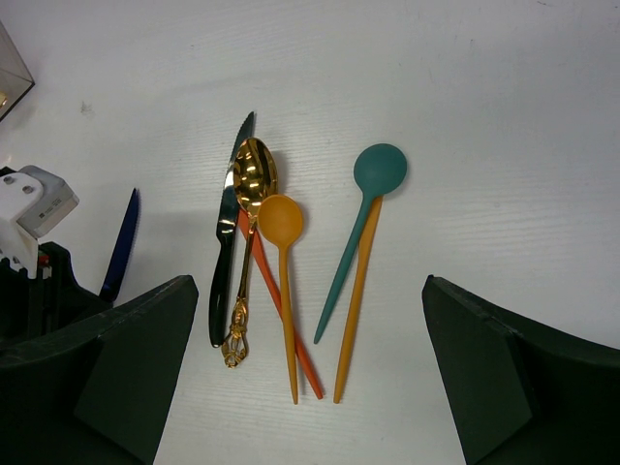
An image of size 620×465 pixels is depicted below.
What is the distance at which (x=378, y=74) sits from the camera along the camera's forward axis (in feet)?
1.03

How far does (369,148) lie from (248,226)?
0.12m

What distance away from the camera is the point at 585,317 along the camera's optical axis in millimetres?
265

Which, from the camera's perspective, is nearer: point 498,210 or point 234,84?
point 498,210

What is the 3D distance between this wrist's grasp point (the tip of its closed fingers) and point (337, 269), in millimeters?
169

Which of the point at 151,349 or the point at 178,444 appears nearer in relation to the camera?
the point at 151,349

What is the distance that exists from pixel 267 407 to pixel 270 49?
319 mm

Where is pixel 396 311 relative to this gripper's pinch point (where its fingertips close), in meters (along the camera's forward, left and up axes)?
(0.155, -0.072, -0.043)

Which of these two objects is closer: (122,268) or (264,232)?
(264,232)

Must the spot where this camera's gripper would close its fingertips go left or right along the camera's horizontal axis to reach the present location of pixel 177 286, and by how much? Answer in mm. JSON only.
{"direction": "left", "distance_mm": 44}

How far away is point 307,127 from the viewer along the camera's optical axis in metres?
0.33

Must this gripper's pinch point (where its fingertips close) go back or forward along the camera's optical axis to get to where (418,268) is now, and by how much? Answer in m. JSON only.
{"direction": "forward", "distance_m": 0.151}

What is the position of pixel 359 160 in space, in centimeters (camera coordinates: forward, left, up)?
(30.9, -4.3, 5.7)

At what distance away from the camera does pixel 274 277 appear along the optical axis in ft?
1.10

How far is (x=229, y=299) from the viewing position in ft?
1.15

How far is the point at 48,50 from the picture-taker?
42.5 centimetres

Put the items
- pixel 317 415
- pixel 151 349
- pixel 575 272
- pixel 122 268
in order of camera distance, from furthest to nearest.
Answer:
pixel 122 268, pixel 317 415, pixel 575 272, pixel 151 349

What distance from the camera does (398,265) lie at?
305 mm

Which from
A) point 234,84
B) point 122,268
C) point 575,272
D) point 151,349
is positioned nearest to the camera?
point 151,349

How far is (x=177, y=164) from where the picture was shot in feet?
1.21

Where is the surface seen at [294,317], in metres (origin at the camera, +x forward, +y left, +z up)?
(0.330, 0.011, -0.074)

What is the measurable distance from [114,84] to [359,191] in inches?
11.18

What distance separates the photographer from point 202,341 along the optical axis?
355 millimetres

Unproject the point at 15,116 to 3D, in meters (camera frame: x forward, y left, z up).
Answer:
(0.437, 0.337, 0.132)

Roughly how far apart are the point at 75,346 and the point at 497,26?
337 mm

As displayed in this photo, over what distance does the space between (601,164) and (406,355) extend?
19.7cm

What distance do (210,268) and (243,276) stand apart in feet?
0.12
